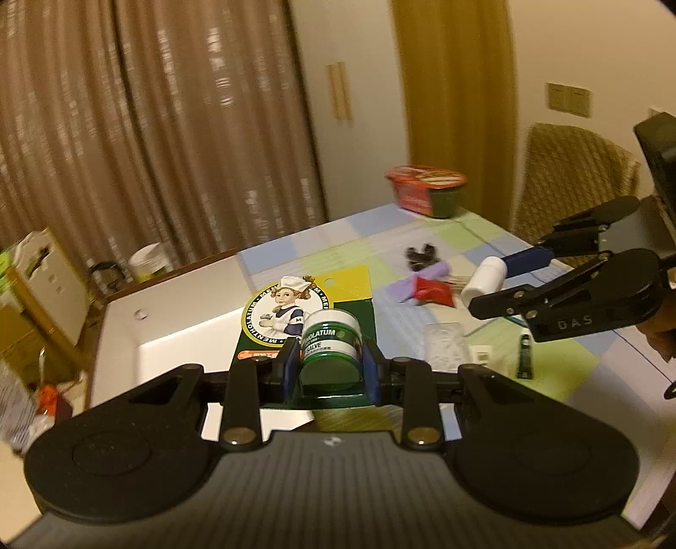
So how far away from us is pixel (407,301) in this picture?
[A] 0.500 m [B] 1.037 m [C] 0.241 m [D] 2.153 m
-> A
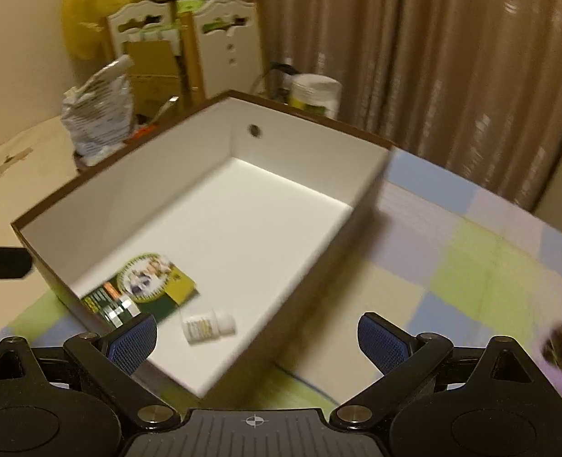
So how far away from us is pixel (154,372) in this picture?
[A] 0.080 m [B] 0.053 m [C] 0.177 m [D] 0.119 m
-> C
